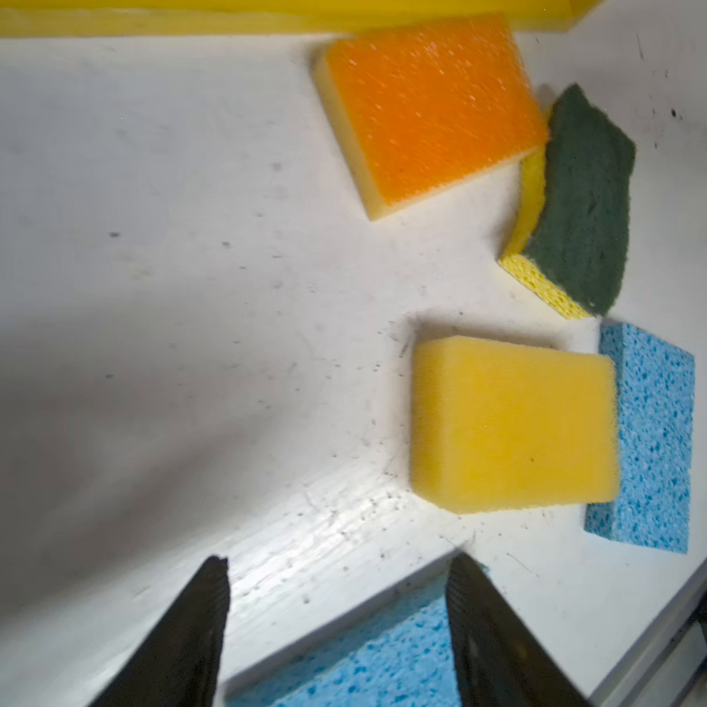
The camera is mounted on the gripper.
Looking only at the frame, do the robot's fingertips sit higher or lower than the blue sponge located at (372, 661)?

higher

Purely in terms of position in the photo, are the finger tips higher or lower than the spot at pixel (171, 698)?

higher

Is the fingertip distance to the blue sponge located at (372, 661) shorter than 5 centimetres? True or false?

false

